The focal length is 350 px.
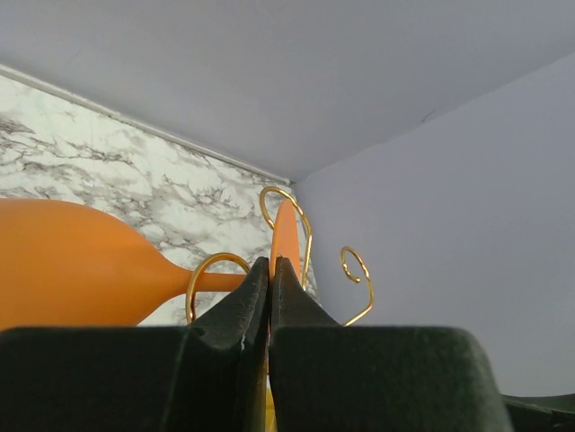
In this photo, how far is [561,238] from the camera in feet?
2.262

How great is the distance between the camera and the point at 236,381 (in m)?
0.053

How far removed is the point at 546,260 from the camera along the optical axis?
69.8 centimetres

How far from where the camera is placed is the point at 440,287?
80.8 cm

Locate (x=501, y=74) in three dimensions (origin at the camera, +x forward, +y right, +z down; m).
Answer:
(0.747, 0.453, -0.313)

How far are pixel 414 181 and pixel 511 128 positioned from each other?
23.3cm

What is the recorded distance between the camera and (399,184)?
894mm

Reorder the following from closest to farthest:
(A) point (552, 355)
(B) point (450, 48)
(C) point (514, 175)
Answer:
(B) point (450, 48), (A) point (552, 355), (C) point (514, 175)

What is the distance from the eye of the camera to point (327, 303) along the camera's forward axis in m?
0.962

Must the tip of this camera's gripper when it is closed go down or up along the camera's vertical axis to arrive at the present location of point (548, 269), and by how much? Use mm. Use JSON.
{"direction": "down", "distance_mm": 79}

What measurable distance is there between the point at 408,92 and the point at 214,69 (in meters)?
0.412

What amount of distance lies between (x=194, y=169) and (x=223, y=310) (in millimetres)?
646

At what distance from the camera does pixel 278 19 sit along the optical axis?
485 mm

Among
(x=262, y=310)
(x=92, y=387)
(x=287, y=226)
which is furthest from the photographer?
(x=287, y=226)

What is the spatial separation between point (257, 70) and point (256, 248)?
14.55 inches

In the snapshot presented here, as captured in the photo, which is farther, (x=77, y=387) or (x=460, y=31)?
(x=460, y=31)

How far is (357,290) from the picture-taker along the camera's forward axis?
3.022 ft

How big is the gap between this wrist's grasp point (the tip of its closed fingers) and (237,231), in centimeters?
60.4

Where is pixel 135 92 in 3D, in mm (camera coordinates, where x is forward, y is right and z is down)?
(562, -250, -206)

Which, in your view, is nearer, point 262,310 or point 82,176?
point 262,310

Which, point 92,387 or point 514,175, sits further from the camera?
point 514,175

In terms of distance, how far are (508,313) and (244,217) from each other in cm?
59.3

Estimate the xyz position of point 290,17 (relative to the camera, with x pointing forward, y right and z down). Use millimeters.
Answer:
(486, 0, -282)

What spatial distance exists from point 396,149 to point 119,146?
0.653 meters

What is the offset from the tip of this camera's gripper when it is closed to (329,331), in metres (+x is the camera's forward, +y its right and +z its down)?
(-0.115, 0.010, -0.008)

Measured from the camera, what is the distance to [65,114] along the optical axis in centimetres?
50.5

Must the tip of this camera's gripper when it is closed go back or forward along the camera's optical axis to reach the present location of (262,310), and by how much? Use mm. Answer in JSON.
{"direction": "back", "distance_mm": 59}
